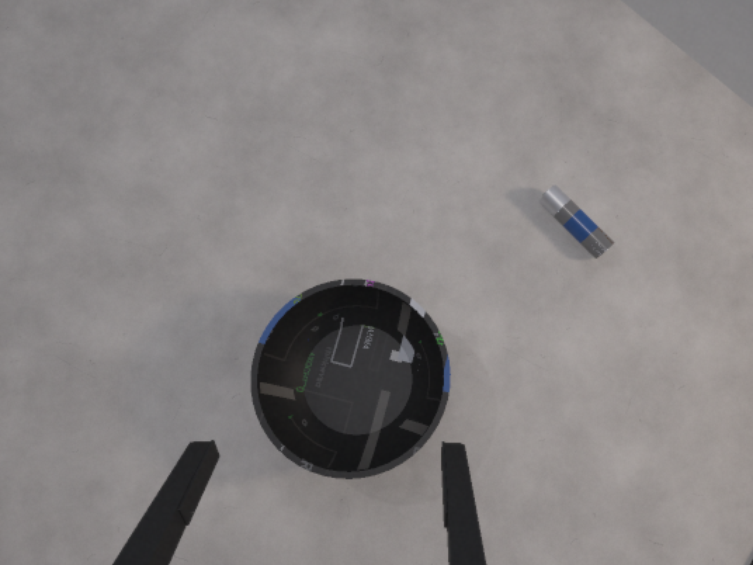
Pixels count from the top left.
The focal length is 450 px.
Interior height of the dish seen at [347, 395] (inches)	1.8
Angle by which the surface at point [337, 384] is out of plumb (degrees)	90
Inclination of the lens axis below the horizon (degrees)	74
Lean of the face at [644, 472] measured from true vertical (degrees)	90
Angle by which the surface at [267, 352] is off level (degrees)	80
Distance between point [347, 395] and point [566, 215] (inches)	8.5
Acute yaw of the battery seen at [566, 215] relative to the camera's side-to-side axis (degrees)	48
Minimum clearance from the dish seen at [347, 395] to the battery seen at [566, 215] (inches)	5.5
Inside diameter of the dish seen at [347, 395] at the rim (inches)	4.7
